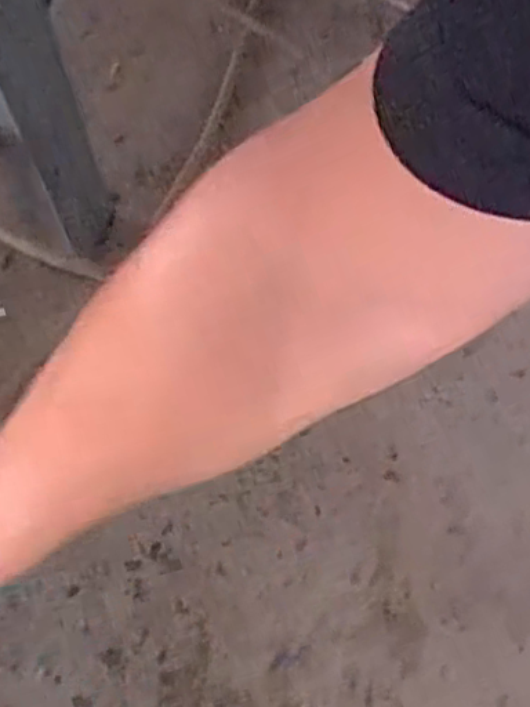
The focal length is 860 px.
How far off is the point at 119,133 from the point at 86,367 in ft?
1.408

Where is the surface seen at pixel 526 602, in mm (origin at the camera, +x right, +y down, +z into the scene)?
(171, 163, 559)

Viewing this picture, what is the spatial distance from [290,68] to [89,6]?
0.169m

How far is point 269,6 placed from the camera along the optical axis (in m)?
0.708

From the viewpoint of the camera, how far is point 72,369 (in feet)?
1.053

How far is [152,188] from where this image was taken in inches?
27.67

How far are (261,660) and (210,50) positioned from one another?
19.79 inches

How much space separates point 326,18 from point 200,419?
53.3cm

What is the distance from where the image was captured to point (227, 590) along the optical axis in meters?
0.551

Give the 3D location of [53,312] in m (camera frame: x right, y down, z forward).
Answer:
(-0.159, -0.030, 0.642)

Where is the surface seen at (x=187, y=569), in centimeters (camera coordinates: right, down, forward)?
(-5.1, 14.2, 55.8)

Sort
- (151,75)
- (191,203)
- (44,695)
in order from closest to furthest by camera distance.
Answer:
(191,203)
(44,695)
(151,75)

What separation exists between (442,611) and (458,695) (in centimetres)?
5.2

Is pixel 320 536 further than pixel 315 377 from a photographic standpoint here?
Yes

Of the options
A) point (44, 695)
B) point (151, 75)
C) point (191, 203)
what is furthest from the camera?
point (151, 75)

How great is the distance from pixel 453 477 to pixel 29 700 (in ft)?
1.004

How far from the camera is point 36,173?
1.728ft

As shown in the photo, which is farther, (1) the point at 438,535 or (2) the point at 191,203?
(1) the point at 438,535

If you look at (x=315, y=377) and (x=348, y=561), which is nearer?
(x=315, y=377)

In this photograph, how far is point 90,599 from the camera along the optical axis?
0.551 metres

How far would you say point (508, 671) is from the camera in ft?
1.777

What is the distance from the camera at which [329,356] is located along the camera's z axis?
0.287m

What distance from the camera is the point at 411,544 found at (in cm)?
55.6
